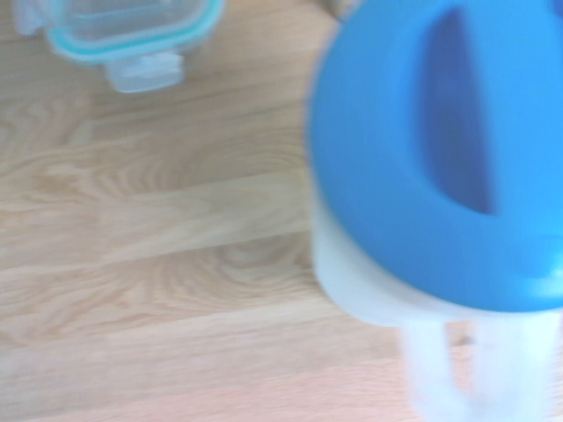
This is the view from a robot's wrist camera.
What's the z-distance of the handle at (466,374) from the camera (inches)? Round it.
The depth is 15 inches.
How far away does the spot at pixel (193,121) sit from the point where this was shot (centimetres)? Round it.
It's about 43 centimetres away.
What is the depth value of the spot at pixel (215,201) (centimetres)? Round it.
The depth is 41 centimetres.
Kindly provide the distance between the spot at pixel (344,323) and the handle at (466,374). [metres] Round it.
I'd say 0.09 metres.
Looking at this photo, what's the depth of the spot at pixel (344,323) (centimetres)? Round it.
Depth: 39 centimetres.
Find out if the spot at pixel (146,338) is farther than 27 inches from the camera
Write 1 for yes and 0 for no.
0
